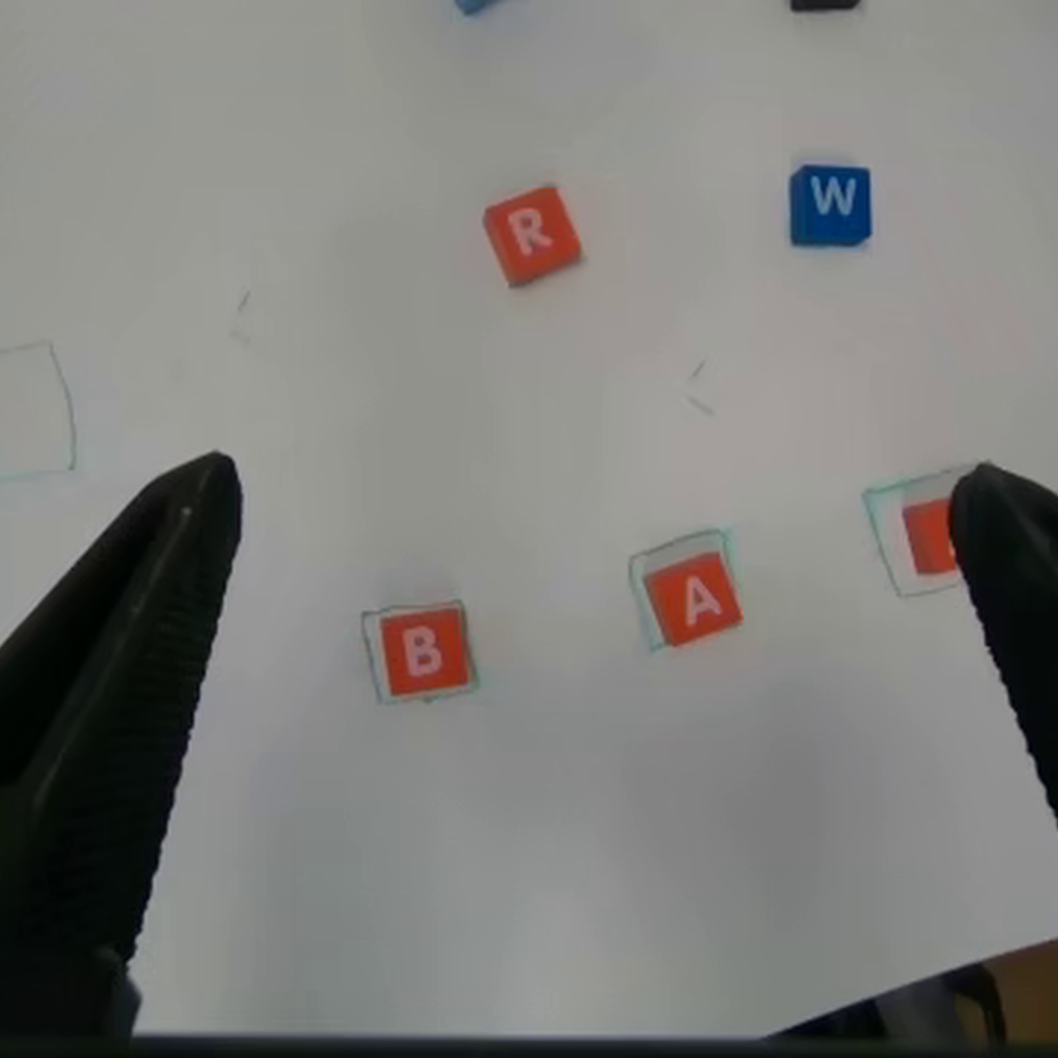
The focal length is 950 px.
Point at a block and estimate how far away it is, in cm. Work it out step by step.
Location: (527, 221)
Opposite edges: (518, 199), (549, 275)
Size in pixels = √((549 − 518)² + (275 − 199)²) = 82 px
Real size ≈ 3.2 cm
Distance from the camera = focal length × real size ÷ size in pixels = 950 × 3.2 ÷ 82 = 37.1 cm
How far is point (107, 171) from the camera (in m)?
0.37
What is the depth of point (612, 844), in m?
0.38
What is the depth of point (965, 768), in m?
0.41
